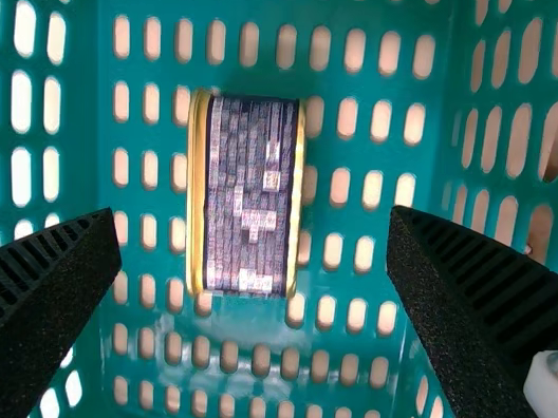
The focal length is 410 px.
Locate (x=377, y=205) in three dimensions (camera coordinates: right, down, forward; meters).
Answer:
(0.056, -0.002, 0.234)

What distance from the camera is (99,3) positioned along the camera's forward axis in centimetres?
22.7

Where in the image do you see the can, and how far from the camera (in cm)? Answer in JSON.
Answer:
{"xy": [248, 194], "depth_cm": 18.5}

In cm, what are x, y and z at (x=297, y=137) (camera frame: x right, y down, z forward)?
(0.8, -3.1, 18.1)

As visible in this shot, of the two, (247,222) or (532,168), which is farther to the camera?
(247,222)

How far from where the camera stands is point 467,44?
20.4cm

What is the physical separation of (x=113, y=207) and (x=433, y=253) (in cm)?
20.3

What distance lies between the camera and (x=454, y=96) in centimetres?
21.1

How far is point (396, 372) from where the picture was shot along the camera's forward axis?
0.821 ft

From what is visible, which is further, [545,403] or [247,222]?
[247,222]

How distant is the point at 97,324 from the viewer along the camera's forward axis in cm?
26.1

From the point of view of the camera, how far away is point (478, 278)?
0.298ft

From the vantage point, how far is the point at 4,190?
188 millimetres

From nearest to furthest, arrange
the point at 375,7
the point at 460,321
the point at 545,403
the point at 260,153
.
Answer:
1. the point at 545,403
2. the point at 460,321
3. the point at 260,153
4. the point at 375,7

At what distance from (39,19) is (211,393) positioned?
23.2 centimetres

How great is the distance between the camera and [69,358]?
0.791 ft

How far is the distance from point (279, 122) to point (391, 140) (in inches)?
3.03

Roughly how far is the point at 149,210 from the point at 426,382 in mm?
187
